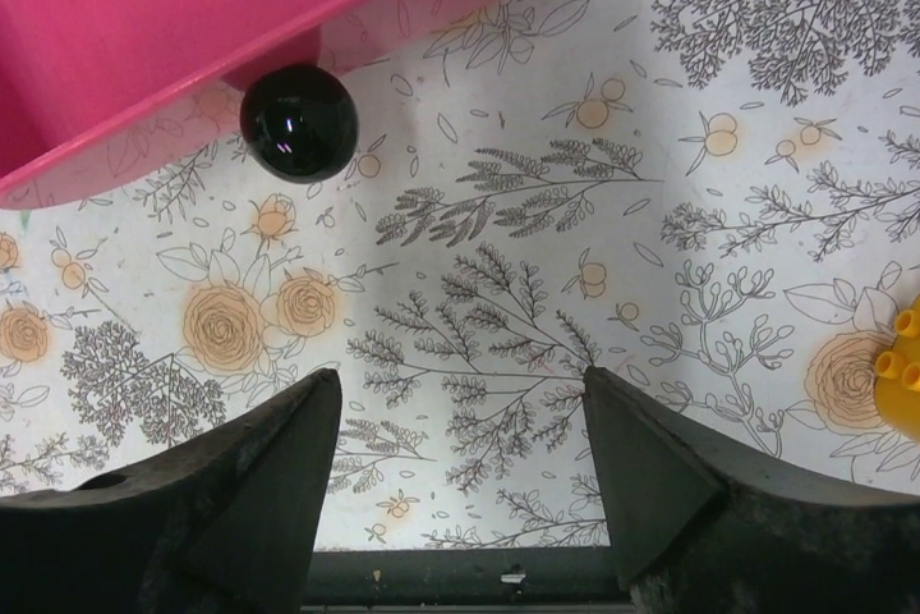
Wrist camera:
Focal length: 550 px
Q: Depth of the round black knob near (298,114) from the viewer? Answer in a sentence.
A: The round black knob near (298,114) lies at roughly 13.8 cm from the camera.
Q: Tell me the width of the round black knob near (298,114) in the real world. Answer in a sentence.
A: In reality, the round black knob near (298,114) is 2.9 cm wide.
